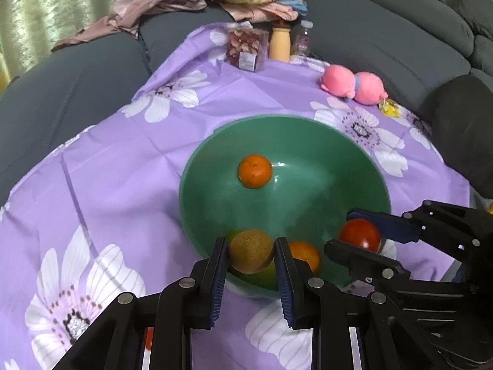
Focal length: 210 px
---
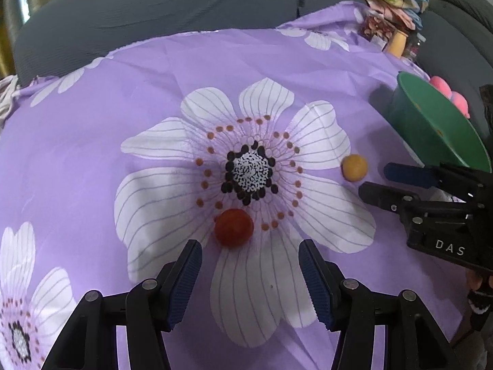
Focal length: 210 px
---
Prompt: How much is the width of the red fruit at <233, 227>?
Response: about 1.1 inches

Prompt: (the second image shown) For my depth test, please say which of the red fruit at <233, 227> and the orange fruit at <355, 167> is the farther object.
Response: the orange fruit

